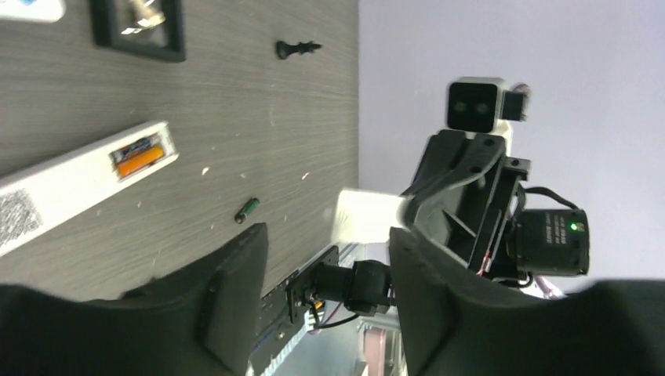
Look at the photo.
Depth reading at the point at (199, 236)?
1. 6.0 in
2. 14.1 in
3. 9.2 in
2.
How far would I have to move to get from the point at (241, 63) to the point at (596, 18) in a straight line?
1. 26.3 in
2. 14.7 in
1.
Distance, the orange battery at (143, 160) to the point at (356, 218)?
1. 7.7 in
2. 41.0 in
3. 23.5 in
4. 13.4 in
1.
